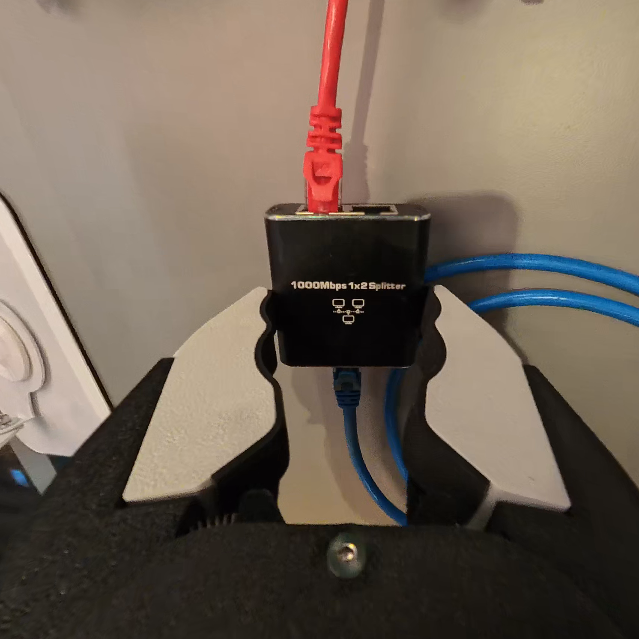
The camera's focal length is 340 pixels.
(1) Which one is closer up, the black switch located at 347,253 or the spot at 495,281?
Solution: Of the two, the black switch located at 347,253 and the spot at 495,281, the one nearest the camera is the black switch located at 347,253.
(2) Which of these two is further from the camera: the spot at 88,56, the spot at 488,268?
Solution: Checking the spot at 88,56 against the spot at 488,268, the farther from the camera turns out to be the spot at 88,56.
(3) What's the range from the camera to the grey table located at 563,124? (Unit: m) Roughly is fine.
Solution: The grey table located at 563,124 has a depth from the camera of 0.11 m.
